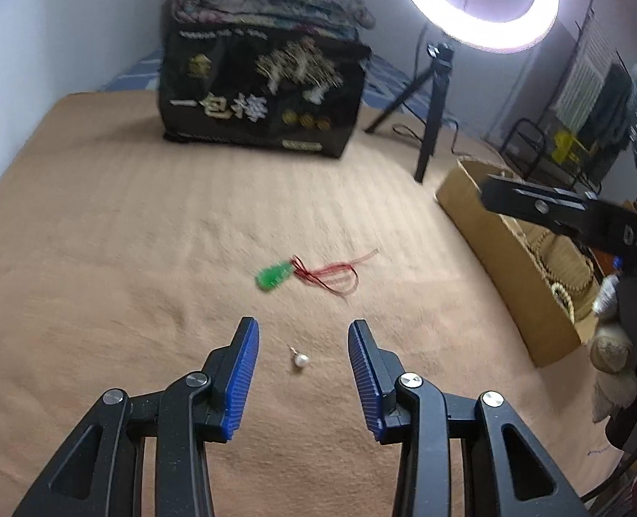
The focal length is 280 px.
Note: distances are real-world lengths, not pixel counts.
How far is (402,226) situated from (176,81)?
0.978 feet

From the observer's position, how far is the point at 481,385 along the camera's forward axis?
19.3 centimetres

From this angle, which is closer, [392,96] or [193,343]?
[193,343]

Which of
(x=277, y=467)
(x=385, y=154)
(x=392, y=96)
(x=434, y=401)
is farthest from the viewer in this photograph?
(x=392, y=96)

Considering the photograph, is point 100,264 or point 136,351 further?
point 100,264

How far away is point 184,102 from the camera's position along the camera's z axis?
0.257 metres

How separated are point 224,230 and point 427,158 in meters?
0.295

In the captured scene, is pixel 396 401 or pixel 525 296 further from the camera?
pixel 525 296

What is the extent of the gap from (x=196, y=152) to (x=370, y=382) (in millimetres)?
302

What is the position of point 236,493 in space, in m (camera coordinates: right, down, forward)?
(-0.044, 0.135, 0.115)

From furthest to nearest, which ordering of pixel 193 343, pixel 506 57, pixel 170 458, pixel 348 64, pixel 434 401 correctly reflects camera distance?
pixel 506 57 → pixel 348 64 → pixel 193 343 → pixel 434 401 → pixel 170 458

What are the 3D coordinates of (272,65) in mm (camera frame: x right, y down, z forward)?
(-47, -210, 253)

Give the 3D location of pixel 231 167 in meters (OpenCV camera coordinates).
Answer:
(-0.093, -0.098, 0.283)

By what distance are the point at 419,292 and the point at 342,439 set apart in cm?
14.2

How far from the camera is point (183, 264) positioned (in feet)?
0.649

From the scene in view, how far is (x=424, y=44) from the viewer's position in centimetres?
123.6

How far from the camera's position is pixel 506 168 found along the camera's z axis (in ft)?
1.156

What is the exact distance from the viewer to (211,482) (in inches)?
4.52

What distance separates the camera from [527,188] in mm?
109

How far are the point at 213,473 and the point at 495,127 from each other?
2485mm

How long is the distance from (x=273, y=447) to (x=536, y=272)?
0.864ft

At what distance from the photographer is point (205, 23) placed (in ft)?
0.669

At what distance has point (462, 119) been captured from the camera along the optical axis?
170.2 centimetres
